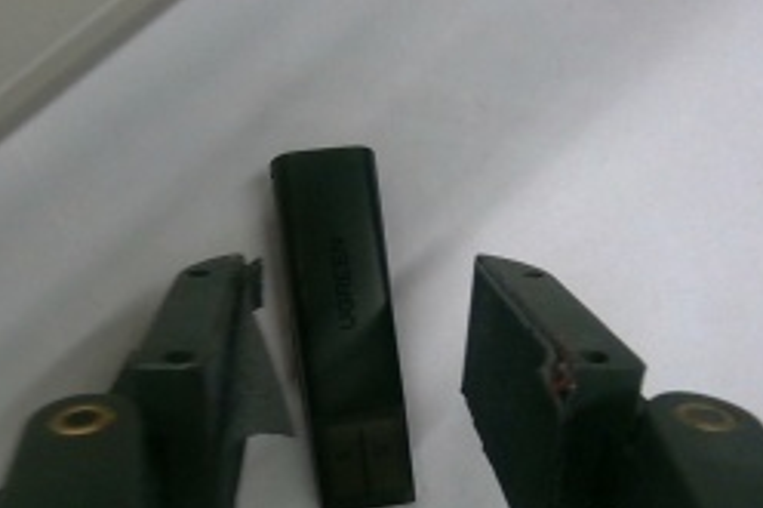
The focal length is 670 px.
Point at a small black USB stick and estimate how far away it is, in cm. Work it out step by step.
Pixel: (324, 177)
Edge pixels: (320, 149), (371, 505)
Size in the image = √((371 - 320)² + (505 - 149)²) = 360 px
True size ≈ 6.1 cm
Depth = focal length × true size / size in the image = 670 × 6.1 / 360 = 11.4 cm
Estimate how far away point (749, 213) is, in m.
0.129
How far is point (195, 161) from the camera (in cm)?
12.1
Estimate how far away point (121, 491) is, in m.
0.064
